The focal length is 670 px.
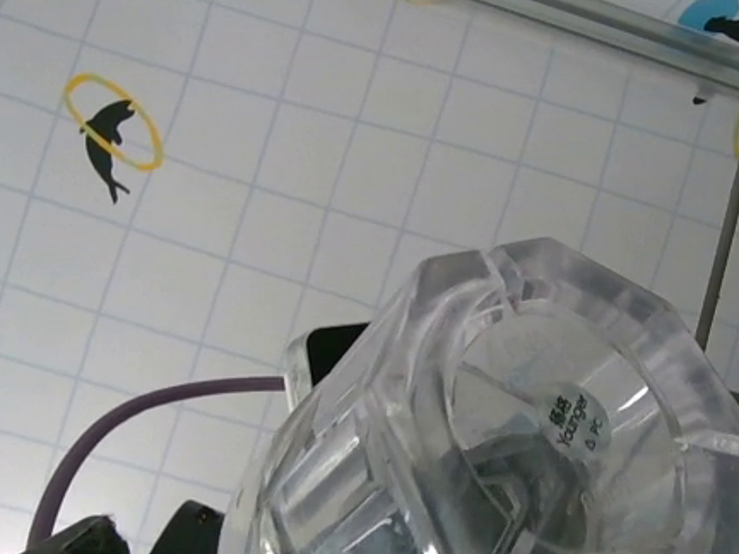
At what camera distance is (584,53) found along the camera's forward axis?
653 millimetres

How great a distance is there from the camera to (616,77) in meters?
0.651

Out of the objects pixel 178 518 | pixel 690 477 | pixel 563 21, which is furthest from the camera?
pixel 563 21

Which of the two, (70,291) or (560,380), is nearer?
(560,380)

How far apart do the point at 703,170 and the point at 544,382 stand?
637 millimetres

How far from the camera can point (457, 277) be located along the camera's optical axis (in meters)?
0.100

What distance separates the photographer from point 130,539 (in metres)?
0.625

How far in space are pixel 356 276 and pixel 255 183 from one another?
5.12 inches

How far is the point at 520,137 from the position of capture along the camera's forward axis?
0.650m

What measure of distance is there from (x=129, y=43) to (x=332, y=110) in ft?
0.663

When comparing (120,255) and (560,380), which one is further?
(120,255)

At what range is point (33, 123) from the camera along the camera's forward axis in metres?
0.665

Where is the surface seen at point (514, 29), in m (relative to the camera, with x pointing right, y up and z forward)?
(0.143, 0.243, 0.657)

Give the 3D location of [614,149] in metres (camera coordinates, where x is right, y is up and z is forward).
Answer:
(0.243, 0.126, 0.646)

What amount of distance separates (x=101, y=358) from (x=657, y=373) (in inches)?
24.72

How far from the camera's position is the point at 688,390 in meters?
0.097

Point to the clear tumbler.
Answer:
(496, 495)

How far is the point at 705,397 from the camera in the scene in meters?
0.097
